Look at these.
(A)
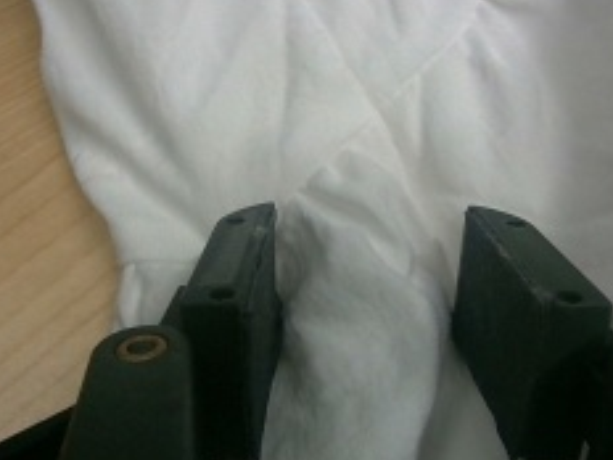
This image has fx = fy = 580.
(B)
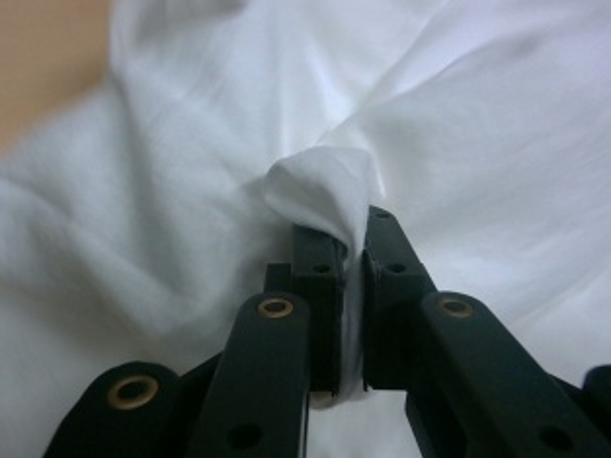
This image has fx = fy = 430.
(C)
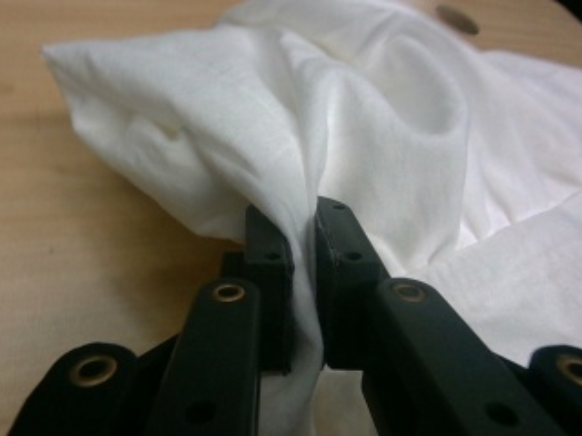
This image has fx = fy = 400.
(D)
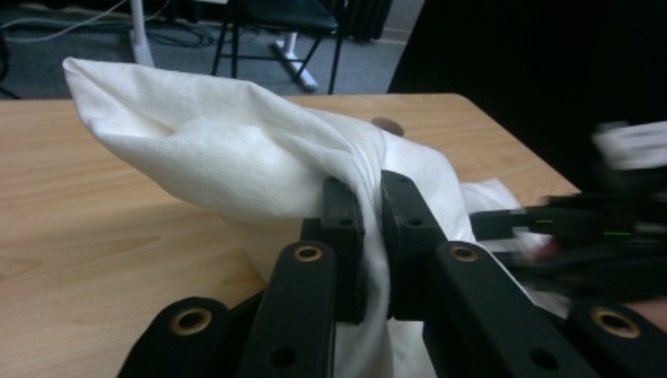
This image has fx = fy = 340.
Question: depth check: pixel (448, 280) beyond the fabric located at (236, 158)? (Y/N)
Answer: N.

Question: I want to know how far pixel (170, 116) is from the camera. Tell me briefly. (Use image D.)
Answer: Depth: 127 millimeters.

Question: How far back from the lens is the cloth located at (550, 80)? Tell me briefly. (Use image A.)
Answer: Roughly 138 millimeters from the viewpoint.

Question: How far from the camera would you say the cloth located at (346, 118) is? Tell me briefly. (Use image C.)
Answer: About 145 millimeters.

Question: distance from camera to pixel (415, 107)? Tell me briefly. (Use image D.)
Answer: Roughly 564 millimeters.

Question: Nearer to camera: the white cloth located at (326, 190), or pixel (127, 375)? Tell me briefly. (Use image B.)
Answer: Looks like pixel (127, 375).

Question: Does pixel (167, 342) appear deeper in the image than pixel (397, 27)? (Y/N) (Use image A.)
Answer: N.

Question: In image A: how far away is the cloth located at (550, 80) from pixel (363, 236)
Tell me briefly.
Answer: Approximately 72 millimeters.

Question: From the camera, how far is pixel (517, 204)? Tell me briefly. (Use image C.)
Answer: About 241 millimeters from the camera.

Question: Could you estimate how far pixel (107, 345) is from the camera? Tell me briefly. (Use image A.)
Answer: About 68 millimeters from the camera.

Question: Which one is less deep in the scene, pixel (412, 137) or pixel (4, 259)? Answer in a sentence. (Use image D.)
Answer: The closer one is pixel (4, 259).

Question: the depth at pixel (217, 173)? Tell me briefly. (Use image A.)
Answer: 114 millimeters from the camera.

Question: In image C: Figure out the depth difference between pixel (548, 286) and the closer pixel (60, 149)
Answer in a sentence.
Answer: It's 45 millimeters farther away.

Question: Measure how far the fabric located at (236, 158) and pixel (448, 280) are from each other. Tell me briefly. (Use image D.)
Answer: Just about 74 millimeters.

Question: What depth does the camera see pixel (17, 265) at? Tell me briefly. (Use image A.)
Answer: 119 millimeters or so.

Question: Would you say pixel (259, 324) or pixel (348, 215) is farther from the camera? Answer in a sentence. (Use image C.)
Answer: Pixel (348, 215) sits farther back.

